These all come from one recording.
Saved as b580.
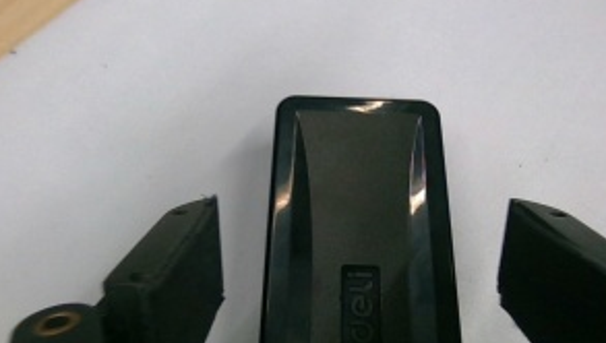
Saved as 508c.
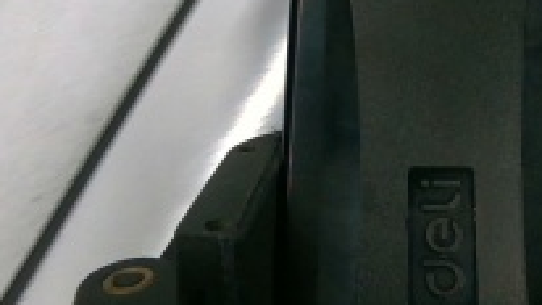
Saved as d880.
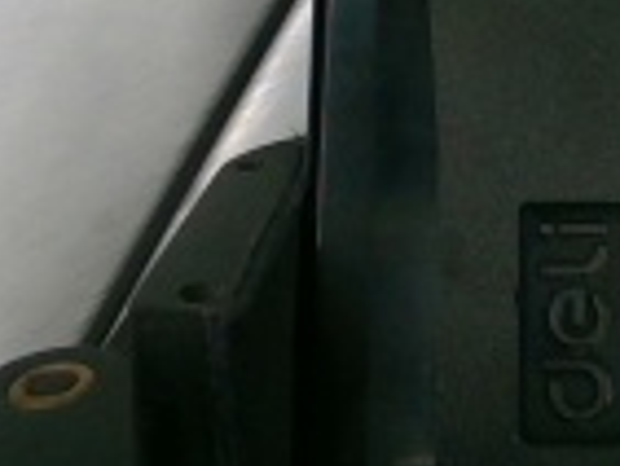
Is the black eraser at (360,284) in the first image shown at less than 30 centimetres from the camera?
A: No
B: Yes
B
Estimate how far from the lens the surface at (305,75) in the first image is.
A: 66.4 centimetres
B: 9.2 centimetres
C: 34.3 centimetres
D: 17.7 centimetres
D
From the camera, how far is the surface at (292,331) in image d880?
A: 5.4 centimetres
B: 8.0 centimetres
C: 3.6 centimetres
B
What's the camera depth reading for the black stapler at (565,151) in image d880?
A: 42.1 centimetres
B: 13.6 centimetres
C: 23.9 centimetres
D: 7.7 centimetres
D
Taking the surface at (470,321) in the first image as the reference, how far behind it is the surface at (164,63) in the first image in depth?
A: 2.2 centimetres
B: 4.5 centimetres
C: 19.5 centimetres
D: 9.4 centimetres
B
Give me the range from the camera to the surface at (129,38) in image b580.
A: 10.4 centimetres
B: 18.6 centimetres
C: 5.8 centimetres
B
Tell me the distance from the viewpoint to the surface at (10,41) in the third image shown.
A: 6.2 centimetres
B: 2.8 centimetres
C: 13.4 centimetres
C
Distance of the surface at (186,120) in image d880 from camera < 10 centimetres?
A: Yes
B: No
B
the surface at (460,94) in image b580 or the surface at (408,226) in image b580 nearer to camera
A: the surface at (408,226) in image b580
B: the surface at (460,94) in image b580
A
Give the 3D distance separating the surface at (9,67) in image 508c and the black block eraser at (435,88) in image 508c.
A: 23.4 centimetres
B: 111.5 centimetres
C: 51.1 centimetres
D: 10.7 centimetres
D
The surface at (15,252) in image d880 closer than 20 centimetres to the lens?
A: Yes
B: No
A
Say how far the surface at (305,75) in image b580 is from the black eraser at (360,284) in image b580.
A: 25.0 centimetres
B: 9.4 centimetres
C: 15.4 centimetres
B
